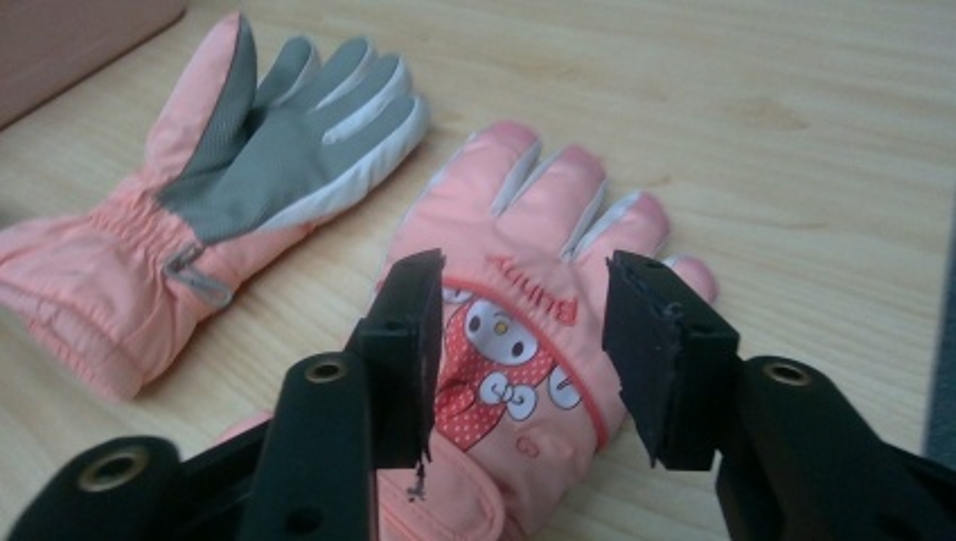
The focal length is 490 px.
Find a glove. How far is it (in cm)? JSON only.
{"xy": [269, 152], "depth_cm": 22.4}
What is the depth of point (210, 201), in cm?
21.1
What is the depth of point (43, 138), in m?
0.318
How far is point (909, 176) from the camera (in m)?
0.213
